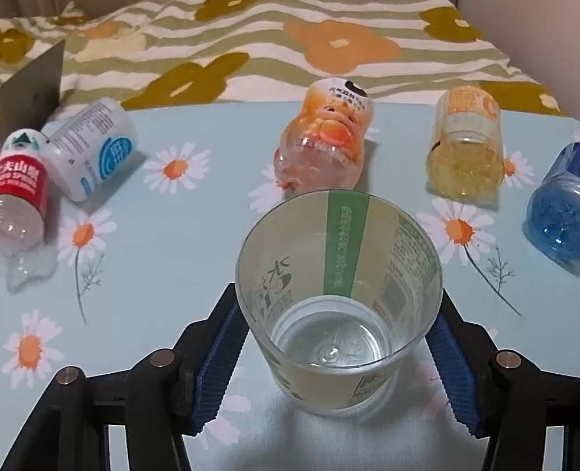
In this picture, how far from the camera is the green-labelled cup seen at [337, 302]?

I'd say 15.0 cm.

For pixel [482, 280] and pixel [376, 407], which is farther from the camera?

Pixel [482, 280] is further.

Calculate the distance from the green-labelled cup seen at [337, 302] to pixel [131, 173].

I get 21.8 cm.

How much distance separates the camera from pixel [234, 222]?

The depth is 24.0 cm.

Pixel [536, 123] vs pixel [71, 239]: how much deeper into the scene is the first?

by 6.0 cm

